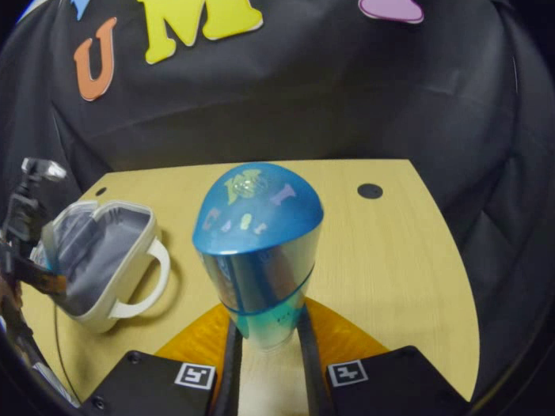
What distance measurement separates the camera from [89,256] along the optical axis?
427 mm

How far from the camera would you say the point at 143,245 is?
0.387m

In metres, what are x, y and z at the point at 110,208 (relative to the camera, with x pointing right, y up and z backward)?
(-0.372, 0.001, -0.496)

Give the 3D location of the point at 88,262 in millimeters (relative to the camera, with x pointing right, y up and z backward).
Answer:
(-387, -126, -420)

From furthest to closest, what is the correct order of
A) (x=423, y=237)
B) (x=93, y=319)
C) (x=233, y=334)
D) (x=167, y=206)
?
(x=167, y=206) > (x=423, y=237) > (x=93, y=319) > (x=233, y=334)

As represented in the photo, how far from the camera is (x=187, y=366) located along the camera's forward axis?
0.237ft

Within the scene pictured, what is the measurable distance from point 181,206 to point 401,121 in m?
0.584

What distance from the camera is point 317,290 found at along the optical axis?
0.344 metres

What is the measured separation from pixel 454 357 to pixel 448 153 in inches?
23.32

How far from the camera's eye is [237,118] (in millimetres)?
636

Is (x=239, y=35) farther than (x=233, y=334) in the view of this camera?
Yes

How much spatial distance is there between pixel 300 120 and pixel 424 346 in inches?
23.28

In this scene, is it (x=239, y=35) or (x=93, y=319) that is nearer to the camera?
(x=93, y=319)

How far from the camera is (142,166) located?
2.718 ft

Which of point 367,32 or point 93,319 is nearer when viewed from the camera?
point 93,319

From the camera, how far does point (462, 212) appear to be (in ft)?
2.340

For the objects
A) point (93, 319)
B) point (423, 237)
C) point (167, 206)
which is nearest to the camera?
point (93, 319)

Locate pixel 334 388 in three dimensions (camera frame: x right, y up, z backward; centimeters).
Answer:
(2.0, -6.6, -6.3)

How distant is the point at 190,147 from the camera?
72.8 centimetres

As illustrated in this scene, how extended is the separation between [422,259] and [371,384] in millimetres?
350

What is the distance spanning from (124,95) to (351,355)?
88.3 cm

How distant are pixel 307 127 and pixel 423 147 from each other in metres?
0.316

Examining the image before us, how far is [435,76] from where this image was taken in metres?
0.470
